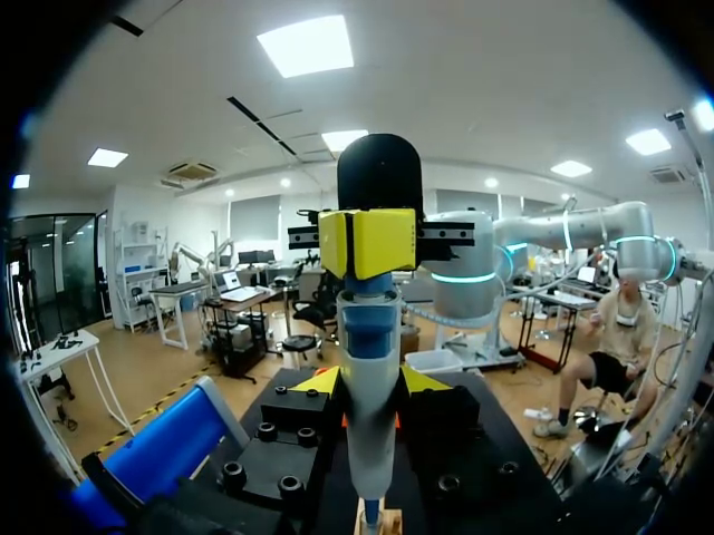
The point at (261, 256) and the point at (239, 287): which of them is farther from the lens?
The point at (261, 256).
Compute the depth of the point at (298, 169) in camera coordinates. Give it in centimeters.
Approximately 362 cm.
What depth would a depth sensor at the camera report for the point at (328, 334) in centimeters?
Approximately 302 cm.
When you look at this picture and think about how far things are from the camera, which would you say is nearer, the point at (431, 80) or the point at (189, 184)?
The point at (431, 80).
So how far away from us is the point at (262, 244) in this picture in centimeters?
Approximately 544 cm.
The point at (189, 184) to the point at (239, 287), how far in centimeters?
Approximately 328 cm.
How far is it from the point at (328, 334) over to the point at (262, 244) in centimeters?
Approximately 358 cm.
